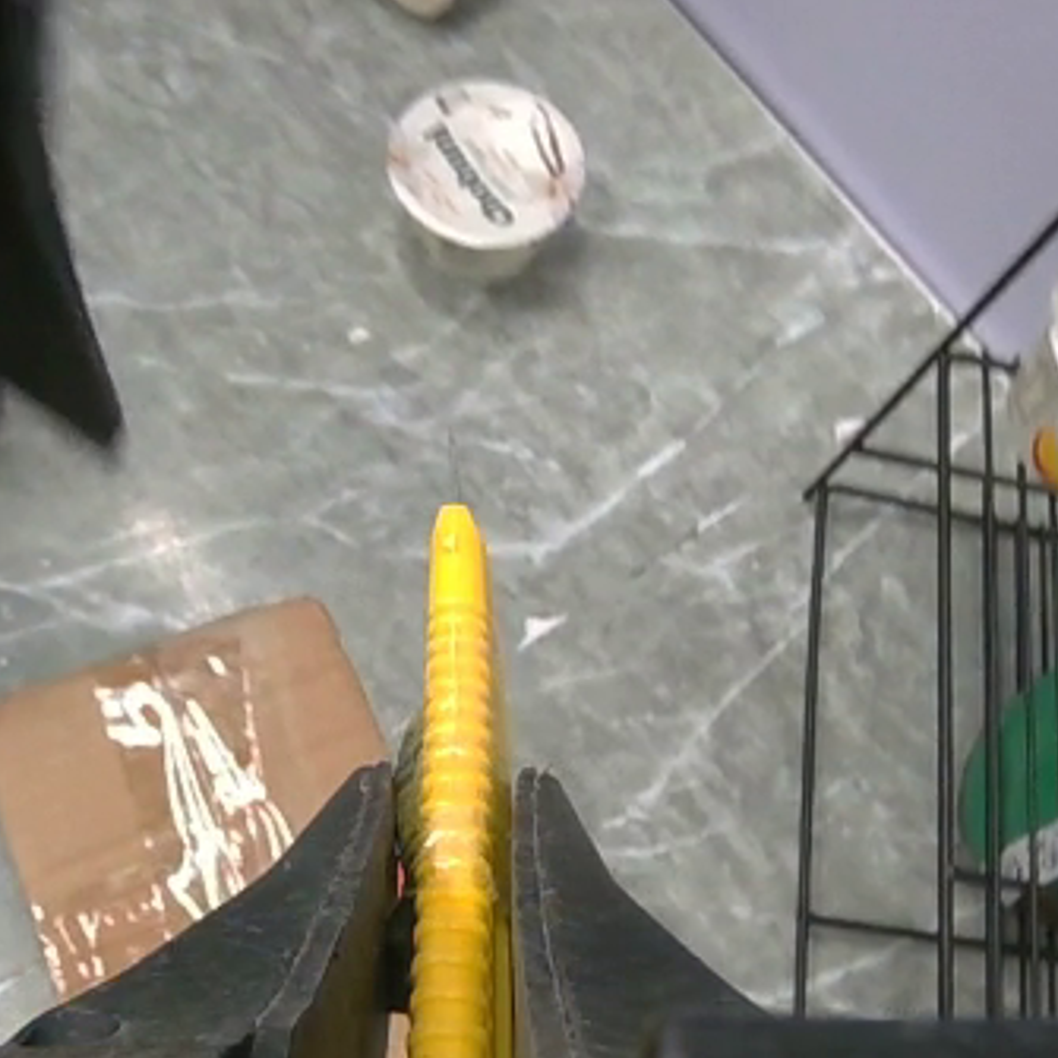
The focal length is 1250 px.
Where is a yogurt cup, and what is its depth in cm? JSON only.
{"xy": [484, 156], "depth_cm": 60.2}
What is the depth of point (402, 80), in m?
0.677
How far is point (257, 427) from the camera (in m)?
0.606
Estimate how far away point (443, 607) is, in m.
0.162
